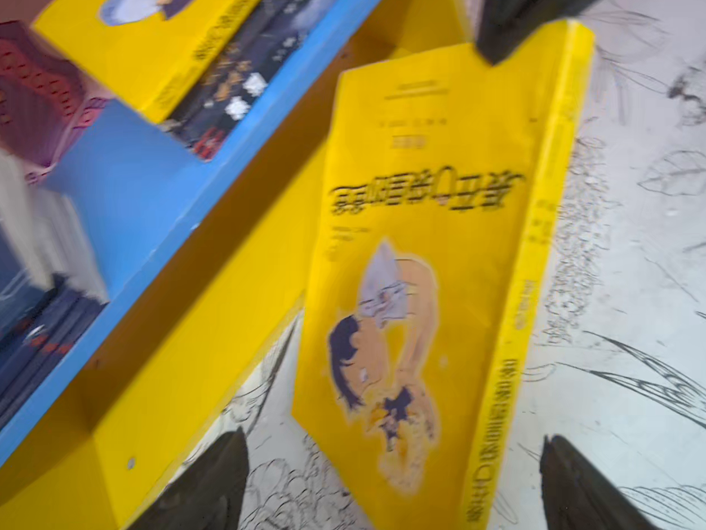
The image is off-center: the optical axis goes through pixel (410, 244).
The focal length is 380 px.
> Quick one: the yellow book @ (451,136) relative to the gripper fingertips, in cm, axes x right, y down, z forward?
[2.7, -9.4, 7.3]
